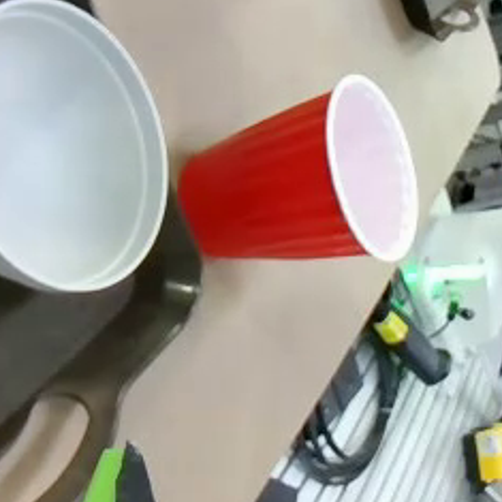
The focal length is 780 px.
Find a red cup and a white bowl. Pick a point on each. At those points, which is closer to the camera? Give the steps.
Red cup: at (317, 180), depth ≈ 35.7 cm
White bowl: at (41, 148), depth ≈ 30.8 cm
Depths: 30.8 < 35.7
Answer: white bowl
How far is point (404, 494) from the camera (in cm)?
86.9
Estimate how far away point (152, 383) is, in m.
0.36
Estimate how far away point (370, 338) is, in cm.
89.6
